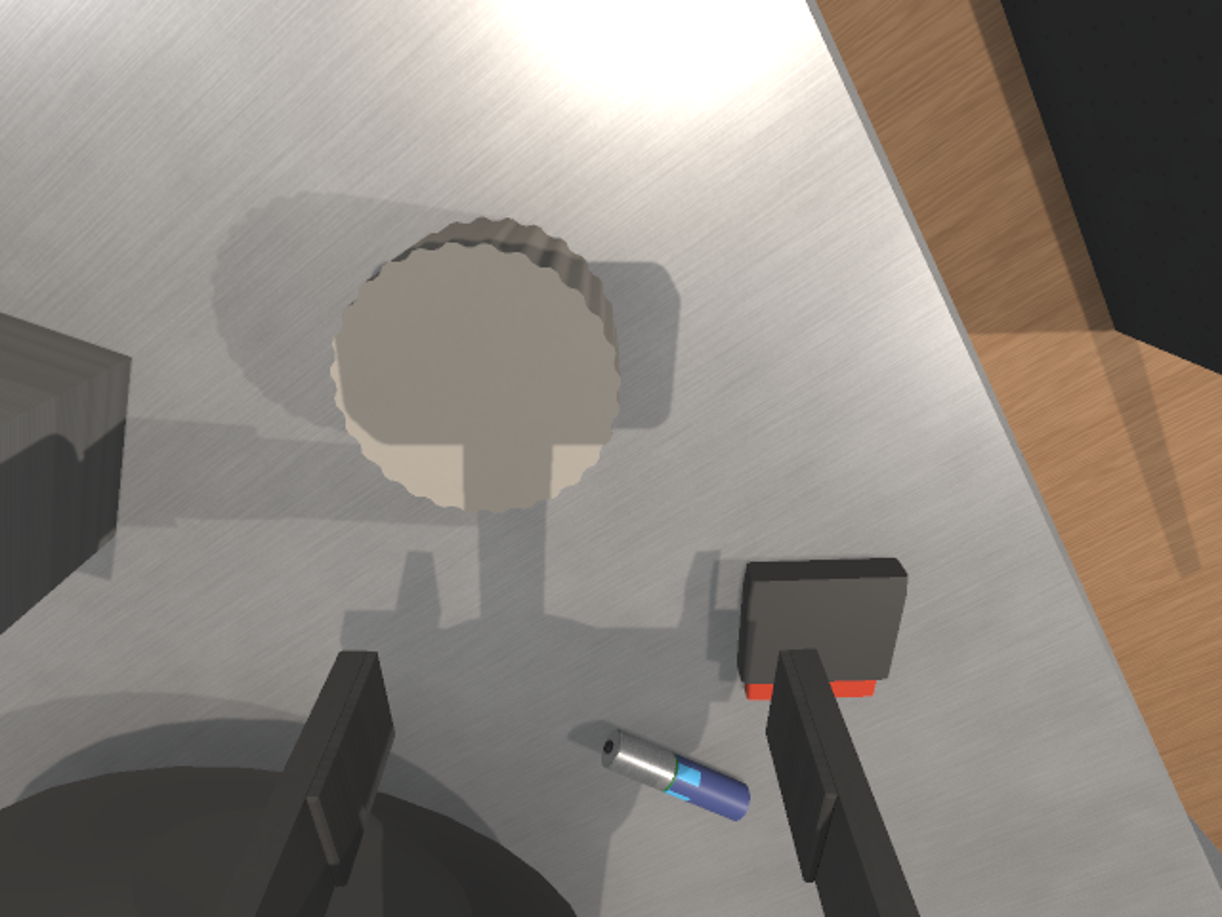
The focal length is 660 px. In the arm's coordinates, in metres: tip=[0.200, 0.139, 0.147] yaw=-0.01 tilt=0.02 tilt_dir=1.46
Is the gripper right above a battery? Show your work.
Battery: pixel (674, 774)
Where the gripper would land: (586, 511)
Gap right in the picture ≈ 0.023 m
Gap up in the picture ≈ -0.079 m
Picture right, in the arm's axes = (cos(yaw), sin(yaw)) = (cos(-0.01), sin(-0.01)) = (1.000, -0.010)
Picture up, in the arm's axes = (-sin(yaw), cos(yaw)) = (0.010, 1.000)
Move = gap right × picture right + gap up × picture up = 0.023 × (1.000, -0.010) + (-0.079) × (0.010, 1.000) = (0.022, -0.079) m
Goal = tip + move = (0.200, 0.139) + (0.022, -0.079) = (0.222, 0.060) m
Length of the move = √(0.022² + (-0.079)²) = 0.082 m
Lined up (within 0.02 m)? 0.082 ≥ 0.02, so no
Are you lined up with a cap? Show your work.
Cap: pixel (480, 367)
Where the gripper would land: (586, 511)
Gap right in the picture ≈ -0.016 m
Gap up in the picture ≈ 0.044 m
Picture right, in the arm's axes = (cos(yaw), sin(yaw)) = (cos(-0.01), sin(-0.01)) = (1.000, -0.010)
Picture up, in the arm's axes = (-sin(yaw), cos(yaw)) = (0.010, 1.000)
Move = gap right × picture right + gap up × picture up = -0.016 × (1.000, -0.010) + 0.044 × (0.010, 1.000) = (-0.016, 0.044) m
Goal = tip + move = (0.200, 0.139) + (-0.016, 0.044) = (0.184, 0.183) m
Length of the move = √((-0.016)² + 0.044²) = 0.047 m
Lined up (within 0.02 m)? 0.047 ≥ 0.02, so no
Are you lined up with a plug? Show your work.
Plug: pixel (823, 619)
Where the gripper would land: (586, 511)
Gap right in the picture ≈ 0.056 m
Gap up in the picture ≈ -0.025 m
Picture right, in the arm's axes = (cos(yaw), sin(yaw)) = (cos(-0.01), sin(-0.01)) = (1.000, -0.010)
Picture up, in the arm's axes = (-sin(yaw), cos(yaw)) = (0.010, 1.000)
Move = gap right × picture right + gap up × picture up = 0.056 × (1.000, -0.010) + (-0.025) × (0.010, 1.000) = (0.056, -0.026) m
Goal = tip + move = (0.200, 0.139) + (0.056, -0.026) = (0.256, 0.113) m
Length of the move = √(0.056² + (-0.026)²) = 0.062 m
Lined up (within 0.02 m)? 0.062 ≥ 0.02, so no
